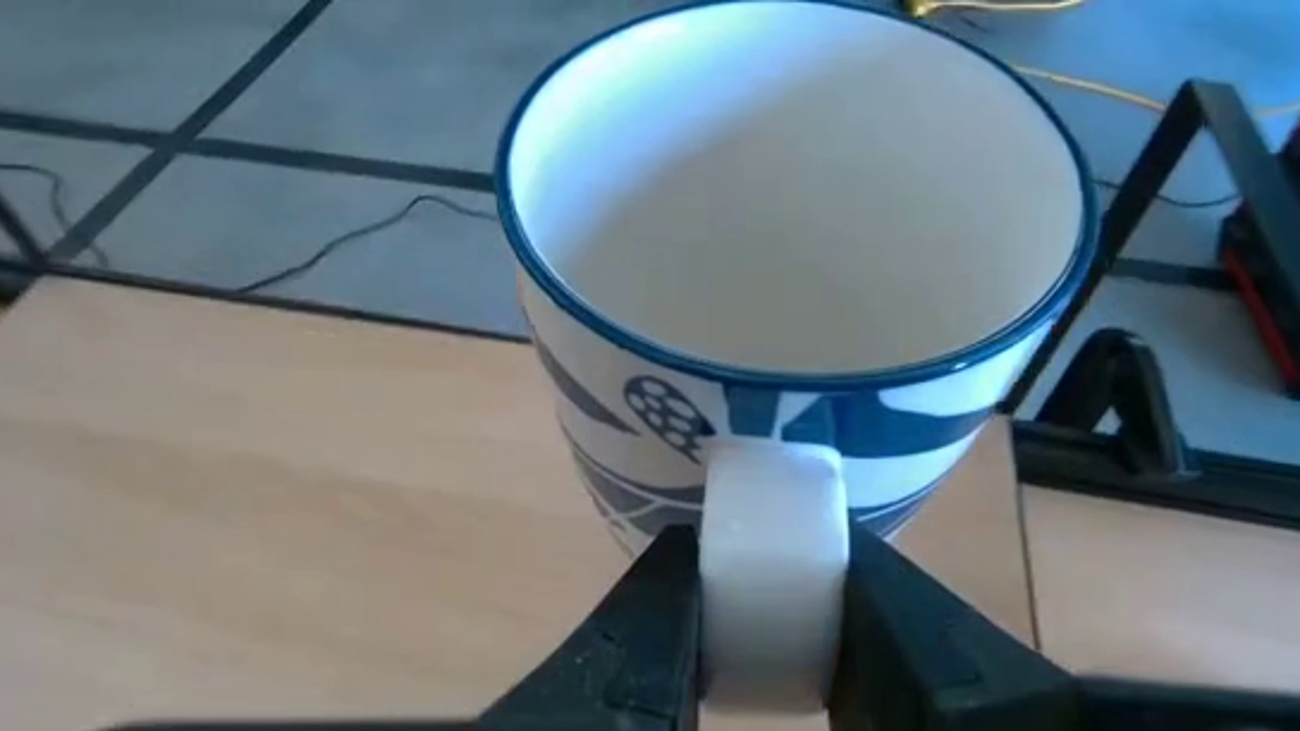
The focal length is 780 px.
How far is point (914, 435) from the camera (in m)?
0.101
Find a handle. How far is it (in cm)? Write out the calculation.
Position in the image: (773, 512)
Edges: (774, 443), (774, 708)
Size in the image = 708 − 443 = 265 px
Actual size ≈ 3.2 cm
Depth = focal length × actual size ÷ size in the image = 780 × 3.2 ÷ 265 = 9.4 cm
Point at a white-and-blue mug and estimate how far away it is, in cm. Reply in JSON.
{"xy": [799, 192], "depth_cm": 14.6}
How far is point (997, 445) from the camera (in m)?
0.284
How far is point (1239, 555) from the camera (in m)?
0.312
